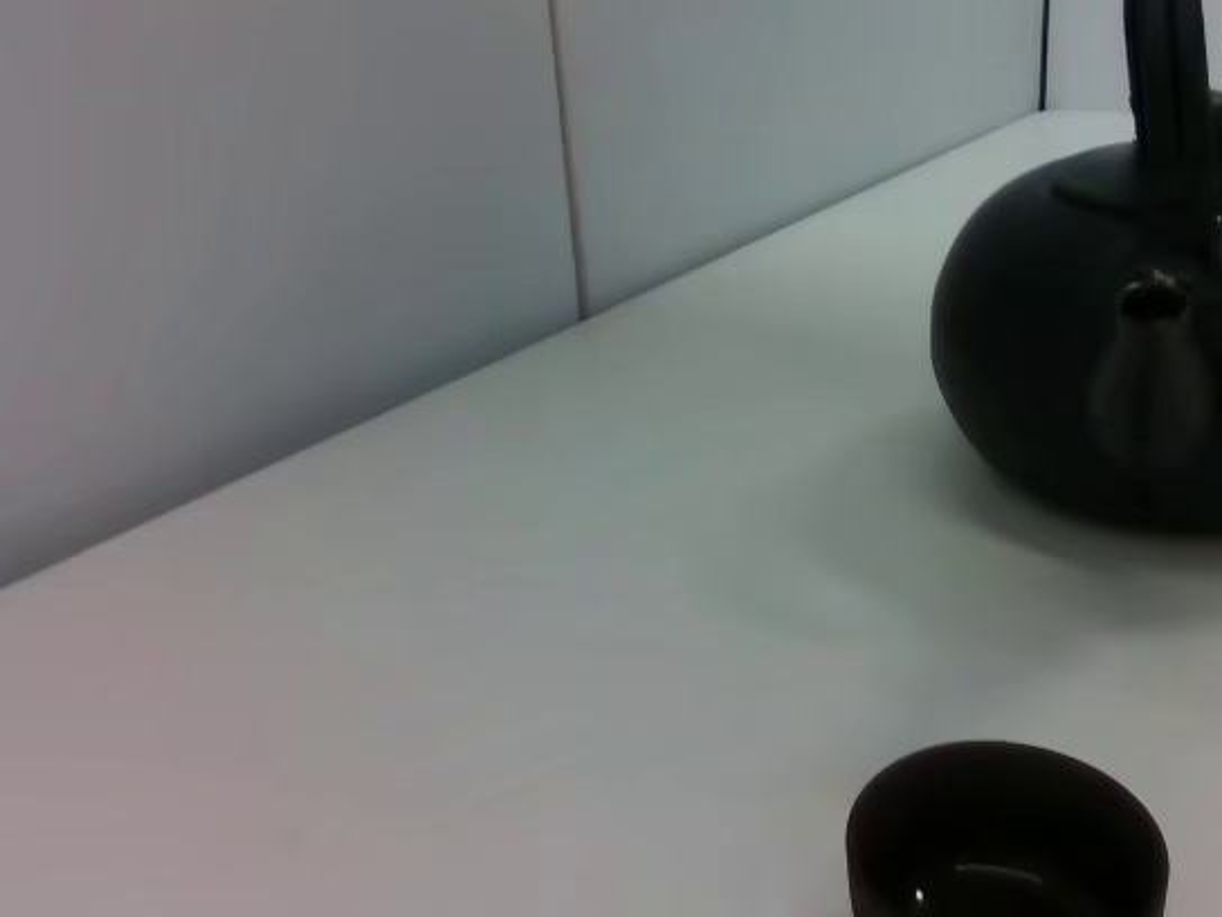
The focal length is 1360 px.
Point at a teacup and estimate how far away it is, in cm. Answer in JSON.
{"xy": [1009, 828], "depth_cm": 24.4}
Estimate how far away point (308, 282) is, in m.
0.447
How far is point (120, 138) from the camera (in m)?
0.388
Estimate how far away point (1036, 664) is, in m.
0.313
